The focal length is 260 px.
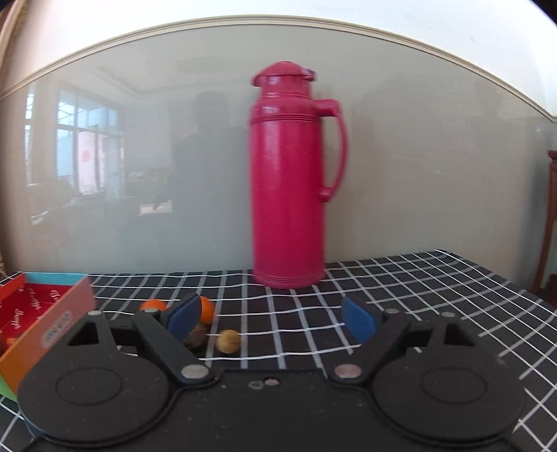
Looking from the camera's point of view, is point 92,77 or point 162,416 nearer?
point 162,416

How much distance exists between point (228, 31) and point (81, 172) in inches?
17.70

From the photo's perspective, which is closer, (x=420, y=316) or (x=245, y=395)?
(x=245, y=395)

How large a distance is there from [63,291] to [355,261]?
1.855ft

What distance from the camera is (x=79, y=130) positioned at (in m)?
0.43

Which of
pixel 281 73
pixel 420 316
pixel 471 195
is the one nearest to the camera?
pixel 420 316

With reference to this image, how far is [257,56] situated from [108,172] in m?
0.40

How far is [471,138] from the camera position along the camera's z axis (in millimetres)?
518

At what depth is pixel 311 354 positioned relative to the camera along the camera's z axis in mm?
259

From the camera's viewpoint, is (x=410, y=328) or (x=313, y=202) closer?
(x=410, y=328)

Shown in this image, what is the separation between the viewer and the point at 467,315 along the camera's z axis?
0.28 metres

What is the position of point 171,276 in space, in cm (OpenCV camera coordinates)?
(-19.4, 7.7, 46.6)

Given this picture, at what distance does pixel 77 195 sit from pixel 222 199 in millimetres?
355

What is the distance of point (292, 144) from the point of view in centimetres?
37.8

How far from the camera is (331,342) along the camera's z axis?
0.902 feet

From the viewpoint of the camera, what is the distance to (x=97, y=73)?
0.41 m

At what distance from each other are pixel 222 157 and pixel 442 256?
535 mm

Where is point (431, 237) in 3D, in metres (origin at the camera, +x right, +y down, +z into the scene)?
(0.396, 0.002, 0.564)

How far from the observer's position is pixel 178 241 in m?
0.51

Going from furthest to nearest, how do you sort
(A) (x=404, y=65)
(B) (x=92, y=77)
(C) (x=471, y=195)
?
(C) (x=471, y=195), (A) (x=404, y=65), (B) (x=92, y=77)

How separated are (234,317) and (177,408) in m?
0.31

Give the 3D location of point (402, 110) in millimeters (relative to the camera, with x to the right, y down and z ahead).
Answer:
(297, -291, 491)

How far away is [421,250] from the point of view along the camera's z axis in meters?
0.57
